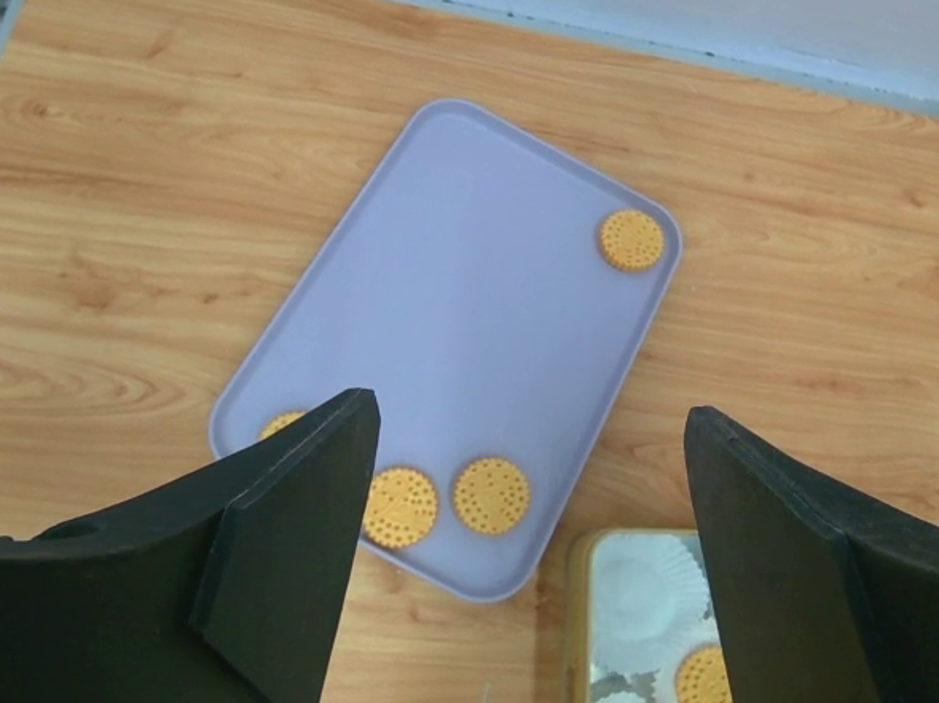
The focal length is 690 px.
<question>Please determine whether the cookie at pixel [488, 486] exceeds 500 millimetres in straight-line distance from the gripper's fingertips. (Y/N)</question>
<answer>N</answer>
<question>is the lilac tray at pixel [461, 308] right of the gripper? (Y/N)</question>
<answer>N</answer>
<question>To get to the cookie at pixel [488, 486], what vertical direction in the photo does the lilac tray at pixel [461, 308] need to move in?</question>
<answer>down</answer>
